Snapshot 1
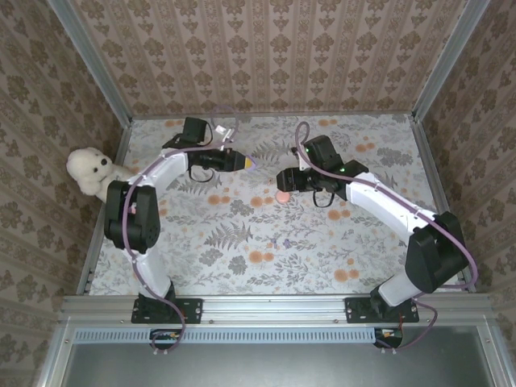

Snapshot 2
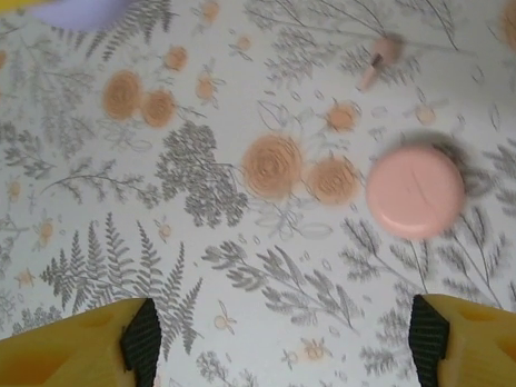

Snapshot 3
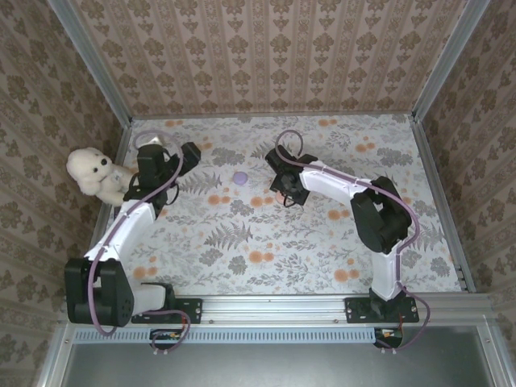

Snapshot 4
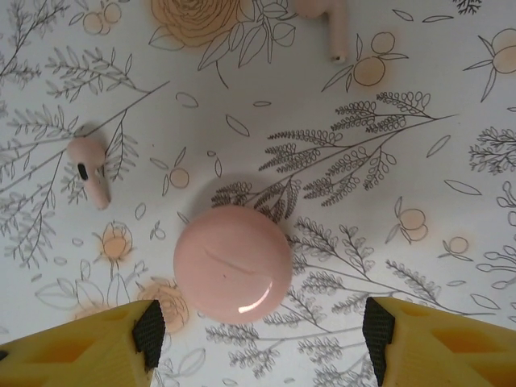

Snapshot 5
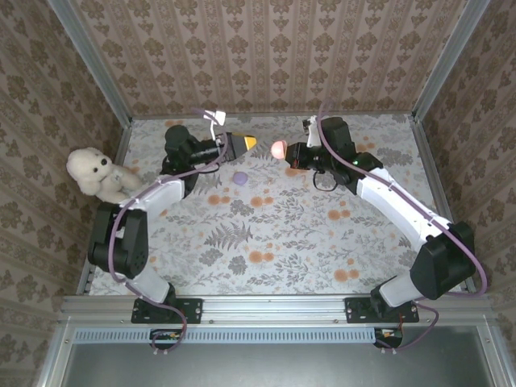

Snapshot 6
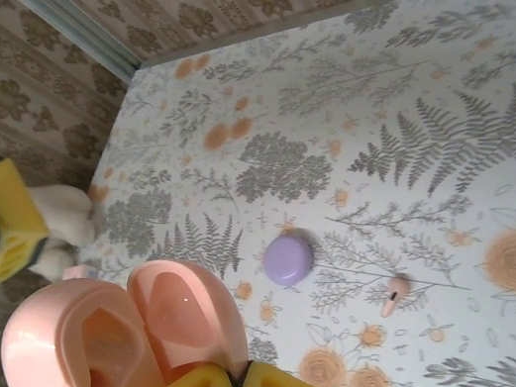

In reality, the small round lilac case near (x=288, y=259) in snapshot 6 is 4.8 centimeters wide.
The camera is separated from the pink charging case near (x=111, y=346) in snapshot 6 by 8.0 centimeters.
